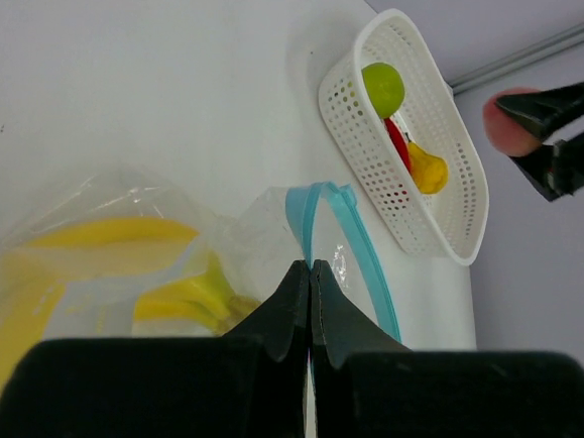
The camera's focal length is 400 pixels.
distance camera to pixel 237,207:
39 centimeters
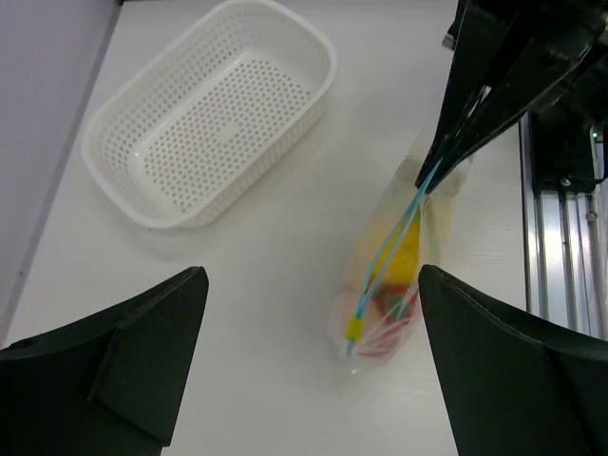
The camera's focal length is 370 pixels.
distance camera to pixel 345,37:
61 centimeters
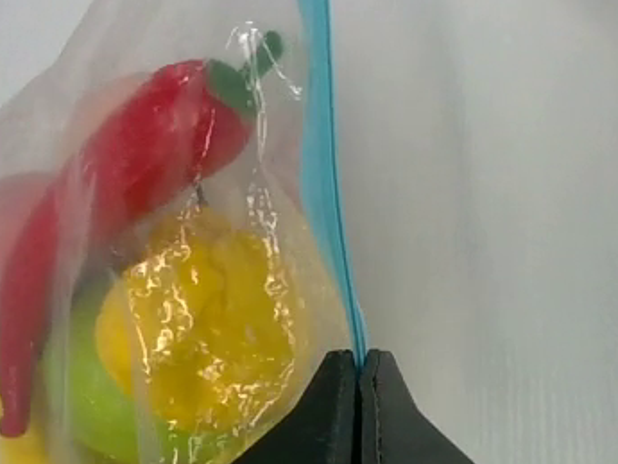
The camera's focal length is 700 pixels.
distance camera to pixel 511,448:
28 centimeters
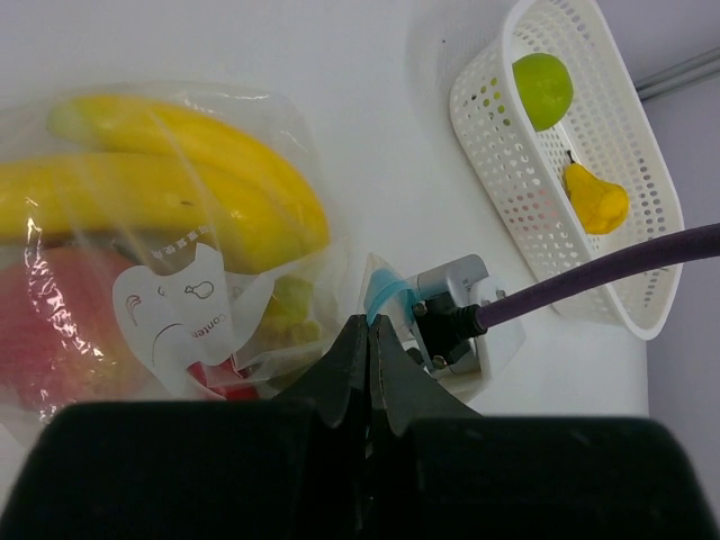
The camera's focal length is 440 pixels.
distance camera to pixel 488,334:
15 centimeters
